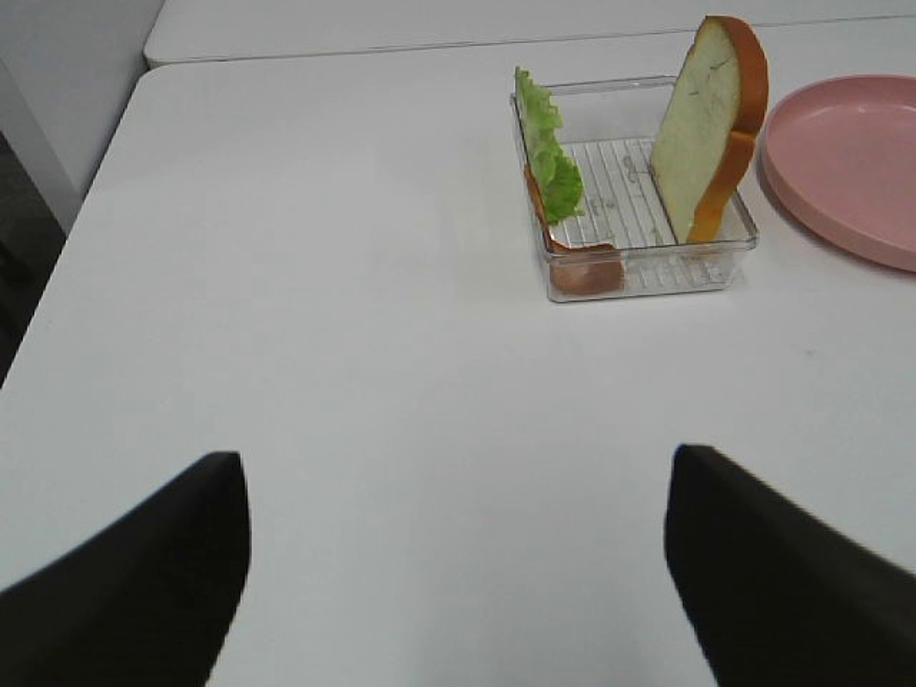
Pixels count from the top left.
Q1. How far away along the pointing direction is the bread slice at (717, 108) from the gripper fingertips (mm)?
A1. 349 millimeters

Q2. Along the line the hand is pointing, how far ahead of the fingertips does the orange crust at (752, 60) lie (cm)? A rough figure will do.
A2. 33 centimeters

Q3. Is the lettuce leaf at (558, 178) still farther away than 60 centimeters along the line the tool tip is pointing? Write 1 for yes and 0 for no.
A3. 0

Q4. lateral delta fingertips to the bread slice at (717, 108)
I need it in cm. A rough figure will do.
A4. right 17 centimeters

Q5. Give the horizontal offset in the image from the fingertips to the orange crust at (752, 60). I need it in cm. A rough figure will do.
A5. right 18 centimeters

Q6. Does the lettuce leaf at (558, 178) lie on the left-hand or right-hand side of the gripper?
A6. right

